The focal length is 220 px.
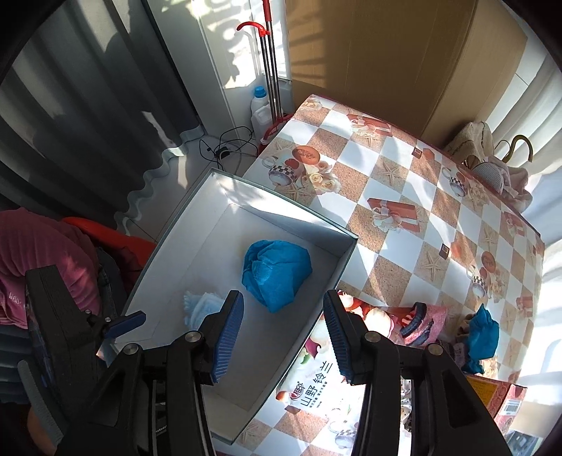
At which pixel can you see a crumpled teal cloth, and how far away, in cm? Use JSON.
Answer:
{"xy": [276, 273], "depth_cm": 24.5}

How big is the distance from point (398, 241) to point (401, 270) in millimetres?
46

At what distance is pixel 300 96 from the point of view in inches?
32.00

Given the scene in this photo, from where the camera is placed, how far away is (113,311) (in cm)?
42.3

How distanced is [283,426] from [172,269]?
0.288 m

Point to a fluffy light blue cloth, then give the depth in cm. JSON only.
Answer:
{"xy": [198, 307], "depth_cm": 25.9}

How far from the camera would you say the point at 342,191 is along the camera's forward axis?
1.122 ft

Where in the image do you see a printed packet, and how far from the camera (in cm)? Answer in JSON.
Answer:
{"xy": [315, 382], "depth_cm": 20.0}

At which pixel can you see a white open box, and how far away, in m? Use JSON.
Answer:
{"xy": [340, 270], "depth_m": 0.219}

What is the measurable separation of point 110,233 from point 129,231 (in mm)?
524

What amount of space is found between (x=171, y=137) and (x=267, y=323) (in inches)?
43.09

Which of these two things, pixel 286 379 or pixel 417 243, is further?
pixel 417 243

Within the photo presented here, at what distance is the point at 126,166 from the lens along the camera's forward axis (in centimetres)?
80.4

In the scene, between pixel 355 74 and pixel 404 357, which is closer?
pixel 404 357

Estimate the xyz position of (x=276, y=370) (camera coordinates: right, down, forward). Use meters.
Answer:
(-0.009, 0.175, 0.253)

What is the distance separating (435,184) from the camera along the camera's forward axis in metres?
0.333

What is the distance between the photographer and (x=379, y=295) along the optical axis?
11.32 inches

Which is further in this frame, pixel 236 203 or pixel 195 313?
pixel 236 203

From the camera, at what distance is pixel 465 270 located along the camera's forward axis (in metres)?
0.281

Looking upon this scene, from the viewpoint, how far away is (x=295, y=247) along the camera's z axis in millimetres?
278

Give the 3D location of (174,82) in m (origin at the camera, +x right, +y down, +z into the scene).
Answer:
(-0.513, -0.748, 0.730)
